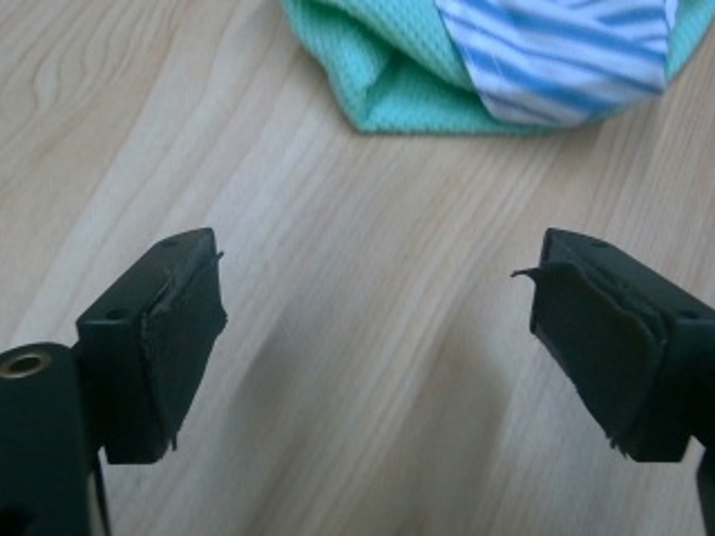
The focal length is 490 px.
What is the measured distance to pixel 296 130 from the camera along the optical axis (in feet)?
0.473

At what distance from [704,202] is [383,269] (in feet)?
0.307

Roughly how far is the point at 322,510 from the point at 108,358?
0.199 feet

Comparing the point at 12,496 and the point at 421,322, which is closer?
the point at 12,496

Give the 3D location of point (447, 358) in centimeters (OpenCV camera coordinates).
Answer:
(2.2, 2.2, 11.8)

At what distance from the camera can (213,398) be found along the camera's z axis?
0.113 m

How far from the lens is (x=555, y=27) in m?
0.130

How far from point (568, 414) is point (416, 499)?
41 millimetres

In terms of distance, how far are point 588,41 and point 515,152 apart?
0.033 metres

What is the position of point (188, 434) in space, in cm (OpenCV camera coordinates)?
(-3.9, 3.8, 11.0)

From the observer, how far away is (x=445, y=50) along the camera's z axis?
0.434 feet

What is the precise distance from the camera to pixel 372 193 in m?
0.136

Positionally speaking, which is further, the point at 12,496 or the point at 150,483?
the point at 150,483

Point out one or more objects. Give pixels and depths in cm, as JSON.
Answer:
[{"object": "garment", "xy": [508, 61], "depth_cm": 13.0}]

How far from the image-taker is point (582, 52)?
0.128 meters

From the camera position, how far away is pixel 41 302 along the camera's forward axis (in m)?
0.121

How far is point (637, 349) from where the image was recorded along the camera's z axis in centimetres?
7.2
